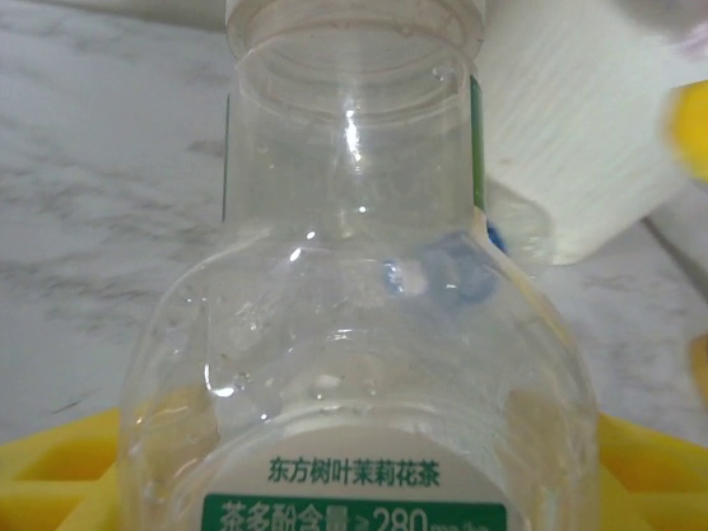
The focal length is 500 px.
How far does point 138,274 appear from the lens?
307 millimetres

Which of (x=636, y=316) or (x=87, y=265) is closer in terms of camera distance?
(x=87, y=265)

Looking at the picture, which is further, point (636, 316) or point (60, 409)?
point (636, 316)

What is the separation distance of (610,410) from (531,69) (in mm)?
285

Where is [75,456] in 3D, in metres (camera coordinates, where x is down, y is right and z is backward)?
(0.028, -0.041, -0.072)

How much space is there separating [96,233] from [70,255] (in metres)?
0.02

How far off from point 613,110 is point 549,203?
0.09 meters

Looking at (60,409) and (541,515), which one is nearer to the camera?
(541,515)

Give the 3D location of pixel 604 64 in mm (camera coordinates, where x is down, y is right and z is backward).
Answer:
(-144, 179, -353)

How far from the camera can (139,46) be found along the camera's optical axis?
0.43 m

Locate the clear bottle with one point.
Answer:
(357,340)

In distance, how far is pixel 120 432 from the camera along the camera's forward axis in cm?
7.5

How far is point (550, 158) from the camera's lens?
411 mm

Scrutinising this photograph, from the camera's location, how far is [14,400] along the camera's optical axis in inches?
9.47

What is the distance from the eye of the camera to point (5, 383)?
0.798 feet

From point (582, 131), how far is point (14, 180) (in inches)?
16.00

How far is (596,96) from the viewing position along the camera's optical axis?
370 mm

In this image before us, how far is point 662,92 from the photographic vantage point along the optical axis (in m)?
0.35
